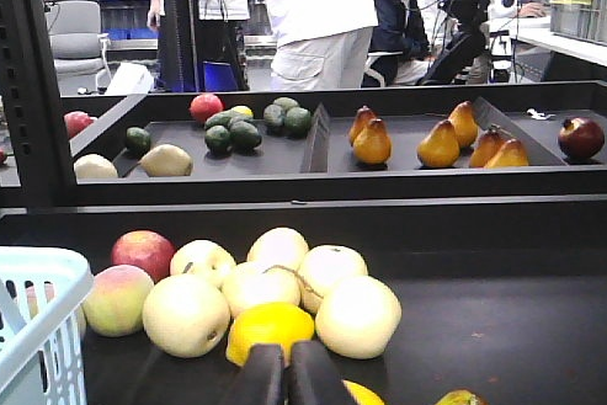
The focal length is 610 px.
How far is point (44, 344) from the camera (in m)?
0.403
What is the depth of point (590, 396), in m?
0.545
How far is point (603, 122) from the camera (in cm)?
143.6
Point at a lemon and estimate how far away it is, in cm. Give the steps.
Location: (269, 328)
Edges: (229, 335), (314, 330)
Size in pixels = √((314 − 229)² + (335 − 330)²) = 85 px
Physical size ≈ 8.3 cm
Depth = focal length × physical size / size in pixels = 610 × 8.3 / 85 = 59.6 cm
